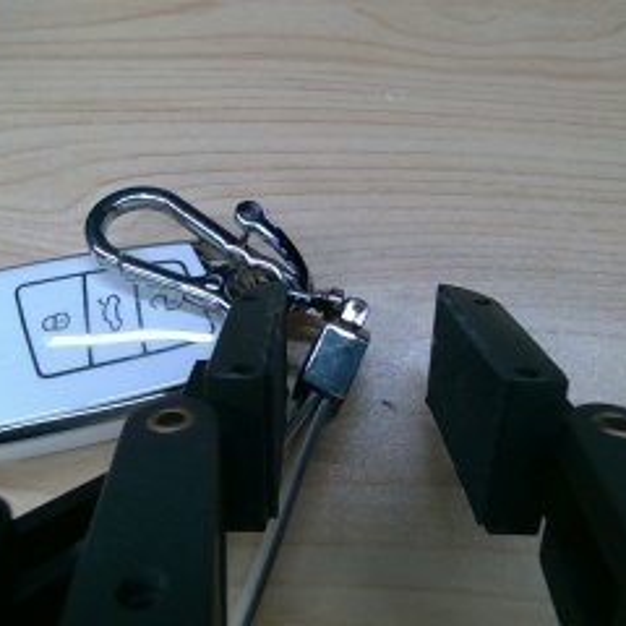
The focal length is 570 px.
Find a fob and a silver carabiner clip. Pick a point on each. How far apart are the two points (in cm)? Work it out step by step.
Fob: pixel (71, 342), depth ≈ 10.8 cm
Silver carabiner clip: pixel (241, 267), depth ≈ 11.0 cm
Offset across the image ≈ 3.5 cm
Depth offset = 11.0 - 10.8 = 0.2 cm
Distance = √(offset across the image² + depth offset²) = √(3.5² + 0.2²) = 3.5 cm
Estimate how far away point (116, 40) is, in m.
0.168
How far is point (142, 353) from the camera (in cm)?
10.6
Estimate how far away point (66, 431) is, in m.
0.103
